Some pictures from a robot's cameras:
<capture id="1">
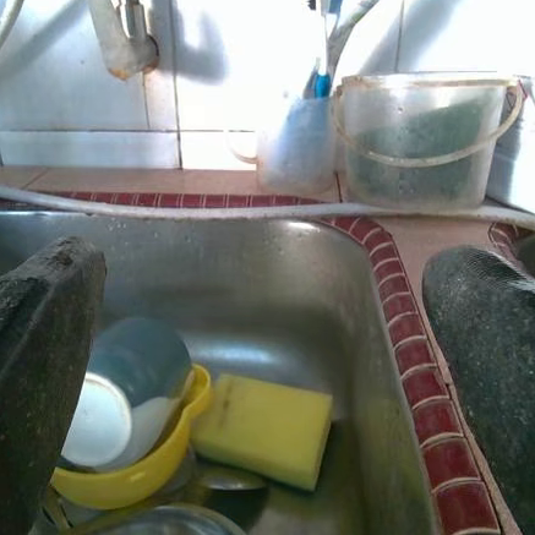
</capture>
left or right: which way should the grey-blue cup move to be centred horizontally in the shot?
Right.
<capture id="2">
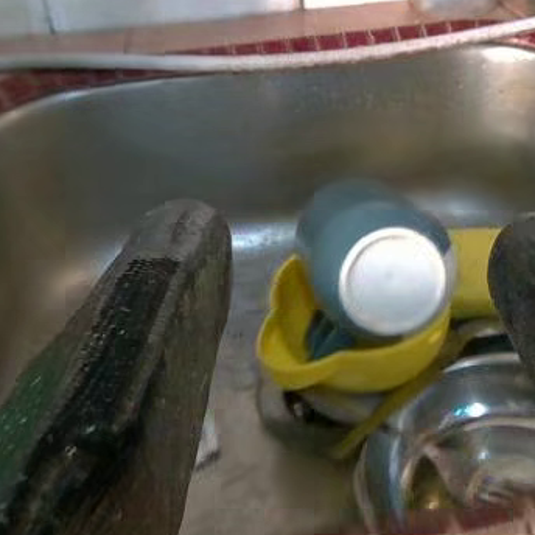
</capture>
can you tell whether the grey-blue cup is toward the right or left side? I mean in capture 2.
Right.
